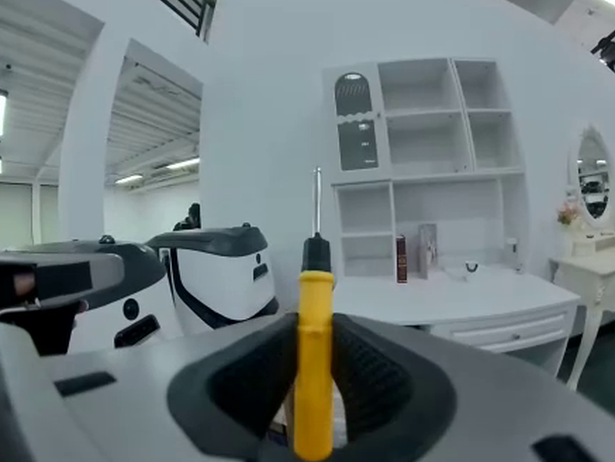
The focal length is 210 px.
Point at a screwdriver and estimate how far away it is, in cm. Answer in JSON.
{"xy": [314, 357], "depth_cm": 9.7}
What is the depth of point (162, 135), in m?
3.043
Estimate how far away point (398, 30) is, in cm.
116.6
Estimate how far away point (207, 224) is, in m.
1.603
